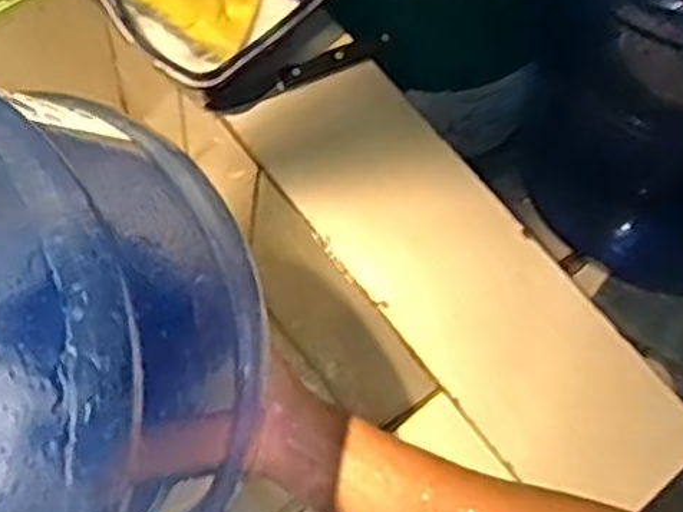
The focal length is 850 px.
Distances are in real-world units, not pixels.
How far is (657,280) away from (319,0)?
555 millimetres

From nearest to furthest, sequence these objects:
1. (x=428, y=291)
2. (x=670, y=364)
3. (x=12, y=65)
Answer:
(x=428, y=291) → (x=12, y=65) → (x=670, y=364)

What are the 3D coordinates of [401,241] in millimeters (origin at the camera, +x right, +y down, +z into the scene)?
(44, -14, 676)

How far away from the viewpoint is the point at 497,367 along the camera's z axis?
2.180 feet

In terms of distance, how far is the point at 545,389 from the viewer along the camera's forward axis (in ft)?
2.18

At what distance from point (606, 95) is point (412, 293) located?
0.32 meters

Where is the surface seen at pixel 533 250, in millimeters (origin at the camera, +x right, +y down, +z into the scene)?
(146, -8, 684)

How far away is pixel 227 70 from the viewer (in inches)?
24.06

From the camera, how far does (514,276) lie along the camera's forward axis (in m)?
0.68

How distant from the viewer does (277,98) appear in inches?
26.88

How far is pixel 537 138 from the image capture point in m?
0.91

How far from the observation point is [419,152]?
0.69 metres

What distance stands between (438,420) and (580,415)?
10.6 cm

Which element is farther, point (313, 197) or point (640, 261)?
point (640, 261)

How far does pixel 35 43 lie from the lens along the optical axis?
2.477 ft

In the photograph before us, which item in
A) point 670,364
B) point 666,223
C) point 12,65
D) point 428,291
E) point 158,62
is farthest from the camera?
point 666,223

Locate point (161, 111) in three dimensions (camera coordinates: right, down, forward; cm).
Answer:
(-20.9, -16.7, 94.7)

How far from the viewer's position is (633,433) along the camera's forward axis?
2.152 feet

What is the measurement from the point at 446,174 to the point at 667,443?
0.802 ft

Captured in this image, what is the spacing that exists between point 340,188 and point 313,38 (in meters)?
0.13

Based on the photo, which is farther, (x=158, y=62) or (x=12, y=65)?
(x=12, y=65)

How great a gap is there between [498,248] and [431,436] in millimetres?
154

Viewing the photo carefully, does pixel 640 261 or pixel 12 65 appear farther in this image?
pixel 640 261
